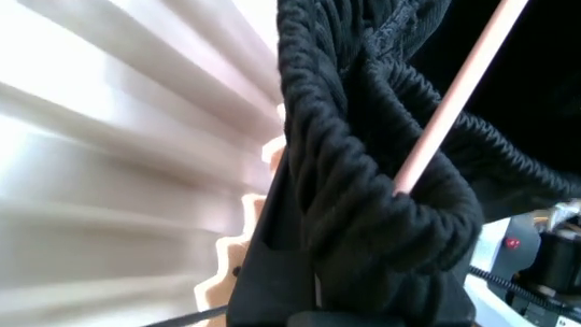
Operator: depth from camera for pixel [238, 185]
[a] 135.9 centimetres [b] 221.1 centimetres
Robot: a
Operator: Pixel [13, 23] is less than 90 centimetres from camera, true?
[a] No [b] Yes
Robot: b
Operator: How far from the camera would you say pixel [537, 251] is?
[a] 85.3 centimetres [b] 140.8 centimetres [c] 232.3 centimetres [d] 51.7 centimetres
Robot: a
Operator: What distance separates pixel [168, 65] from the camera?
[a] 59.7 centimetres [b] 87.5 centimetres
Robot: b
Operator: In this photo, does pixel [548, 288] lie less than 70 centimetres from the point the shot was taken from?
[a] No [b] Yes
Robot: a
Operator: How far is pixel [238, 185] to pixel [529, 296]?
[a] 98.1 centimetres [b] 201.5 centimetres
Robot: a
